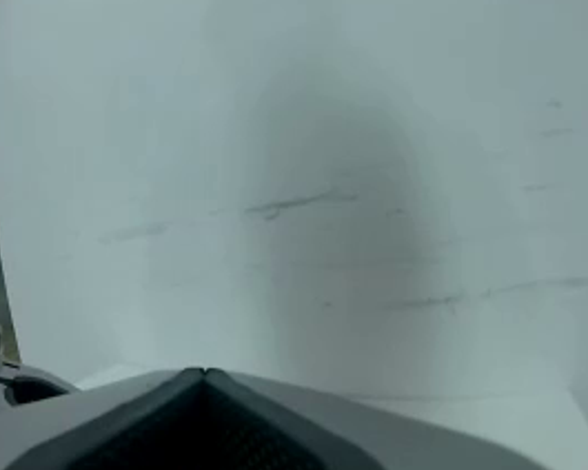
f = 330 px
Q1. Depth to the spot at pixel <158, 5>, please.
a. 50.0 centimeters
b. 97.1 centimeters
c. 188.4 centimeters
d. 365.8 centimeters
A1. a

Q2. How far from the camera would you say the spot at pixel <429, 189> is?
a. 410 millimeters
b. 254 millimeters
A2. a

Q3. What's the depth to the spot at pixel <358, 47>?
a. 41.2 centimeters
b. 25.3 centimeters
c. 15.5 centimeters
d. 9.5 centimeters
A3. a

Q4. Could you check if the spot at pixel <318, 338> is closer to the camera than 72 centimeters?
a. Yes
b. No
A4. a

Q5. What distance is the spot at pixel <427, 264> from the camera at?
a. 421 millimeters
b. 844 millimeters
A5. a

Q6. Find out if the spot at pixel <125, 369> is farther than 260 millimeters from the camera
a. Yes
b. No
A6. a

